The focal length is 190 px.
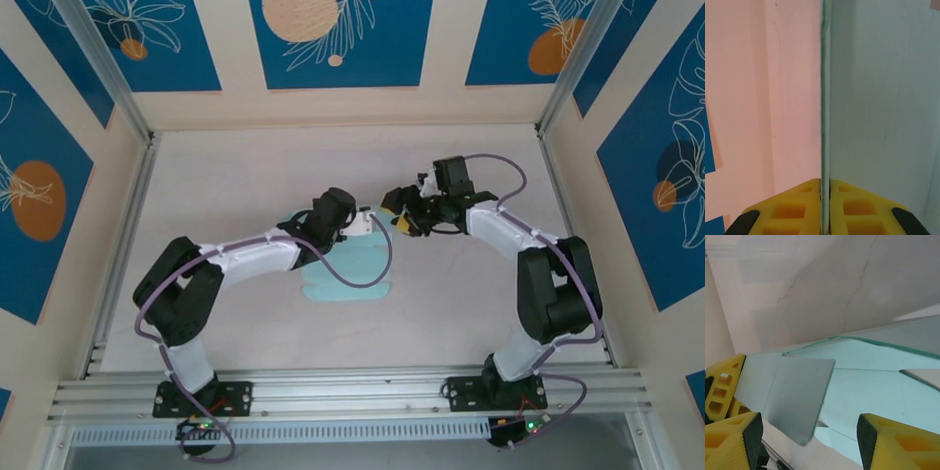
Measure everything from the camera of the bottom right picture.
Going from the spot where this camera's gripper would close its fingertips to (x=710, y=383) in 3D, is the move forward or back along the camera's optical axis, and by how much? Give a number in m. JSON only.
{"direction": "forward", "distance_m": 0.058}

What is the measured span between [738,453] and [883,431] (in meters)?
0.052

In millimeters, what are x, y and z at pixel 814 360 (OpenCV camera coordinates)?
(-4, 3, 87)

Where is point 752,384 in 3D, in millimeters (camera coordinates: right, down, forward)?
(-51, 23, 136)

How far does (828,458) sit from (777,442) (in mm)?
273

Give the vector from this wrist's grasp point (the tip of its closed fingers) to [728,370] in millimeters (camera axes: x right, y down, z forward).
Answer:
(-76, -18, 69)

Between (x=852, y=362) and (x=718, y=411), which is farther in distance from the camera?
(x=852, y=362)

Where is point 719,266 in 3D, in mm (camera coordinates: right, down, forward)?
(-303, -255, 539)

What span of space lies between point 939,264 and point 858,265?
7.1 cm

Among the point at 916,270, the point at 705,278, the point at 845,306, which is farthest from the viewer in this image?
the point at 705,278

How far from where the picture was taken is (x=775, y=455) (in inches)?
24.16

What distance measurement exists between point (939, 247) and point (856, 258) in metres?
0.072

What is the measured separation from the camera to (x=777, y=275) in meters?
0.306

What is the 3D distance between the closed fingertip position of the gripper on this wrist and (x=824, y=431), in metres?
0.247

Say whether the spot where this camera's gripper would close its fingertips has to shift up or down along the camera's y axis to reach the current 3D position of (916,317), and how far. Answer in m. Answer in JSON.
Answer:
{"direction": "up", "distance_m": 0.062}

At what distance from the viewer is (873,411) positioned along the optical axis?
0.223 meters

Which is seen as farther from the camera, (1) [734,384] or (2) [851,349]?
(2) [851,349]

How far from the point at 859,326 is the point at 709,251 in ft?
2.046

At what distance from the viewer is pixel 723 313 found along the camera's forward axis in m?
0.698

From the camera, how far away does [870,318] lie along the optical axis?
0.640 feet

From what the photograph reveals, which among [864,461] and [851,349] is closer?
[864,461]

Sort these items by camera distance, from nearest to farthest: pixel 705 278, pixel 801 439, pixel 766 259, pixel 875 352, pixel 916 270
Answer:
pixel 801 439, pixel 916 270, pixel 875 352, pixel 766 259, pixel 705 278

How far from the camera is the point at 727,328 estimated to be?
70.6 cm

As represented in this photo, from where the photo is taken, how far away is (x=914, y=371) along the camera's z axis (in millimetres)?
174

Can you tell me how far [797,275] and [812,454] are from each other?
0.336m

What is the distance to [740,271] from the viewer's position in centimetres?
42.3

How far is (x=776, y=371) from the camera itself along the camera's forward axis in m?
0.112
